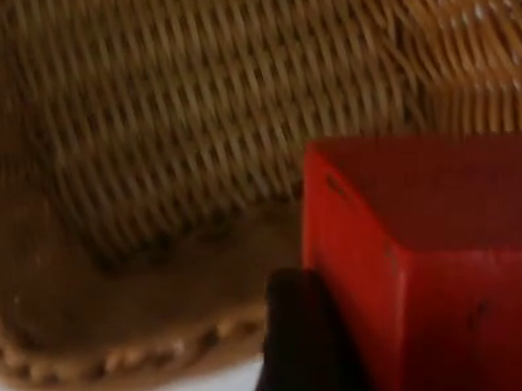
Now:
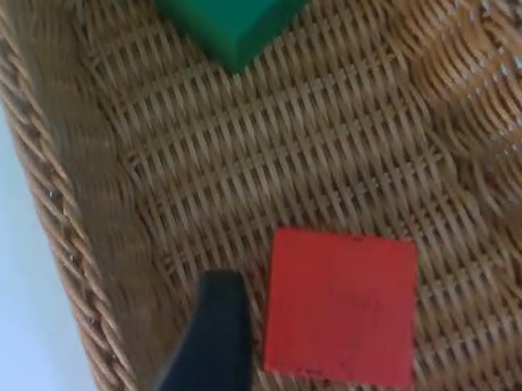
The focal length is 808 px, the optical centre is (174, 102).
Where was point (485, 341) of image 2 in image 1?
[355, 108]
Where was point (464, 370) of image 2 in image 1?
[326, 134]
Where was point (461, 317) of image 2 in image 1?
[331, 81]
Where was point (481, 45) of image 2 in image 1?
out of view
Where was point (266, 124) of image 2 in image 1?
out of view
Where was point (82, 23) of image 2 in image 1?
out of view
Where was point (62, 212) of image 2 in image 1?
out of view
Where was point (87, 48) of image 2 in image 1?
out of view
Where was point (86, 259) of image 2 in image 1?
out of view
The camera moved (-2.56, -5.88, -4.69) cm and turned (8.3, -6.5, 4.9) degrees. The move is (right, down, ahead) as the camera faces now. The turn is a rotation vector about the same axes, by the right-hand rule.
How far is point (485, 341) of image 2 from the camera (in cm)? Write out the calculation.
Same point in image 1: (355, 108)
Lens distortion: small
Corrected for the turn = (355, 108) rotated by (-8.3, 6.5, -4.9) degrees = (462, 208)
Disparity in y = 208 - 341 = -133 px
Pixels from centre = 208 - 102 = 106 px
Depth = (focal length * move down - pixels from centre * move ahead) / disparity = (808 * (-5.88) - 106 * (-4.69)) / (-133) = (-4751.04 - (-497.14)) / (-133) = -4253.9 / (-133) = 32.0 cm
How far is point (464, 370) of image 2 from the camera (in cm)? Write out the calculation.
Same point in image 1: (326, 134)
Lens distortion: small
Corrected for the turn = (326, 134) rotated by (-8.3, 6.5, -4.9) degrees = (434, 238)
Disparity in y = 238 - 370 = -132 px
Pixels from centre = 238 - 102 = 136 px
Depth = (focal length * move down - pixels from centre * move ahead) / disparity = (808 * (-5.88) - 136 * (-4.69)) / (-132) = (-4751.04 - (-637.84)) / (-132) = -4113.2 / (-132) = 31.2 cm
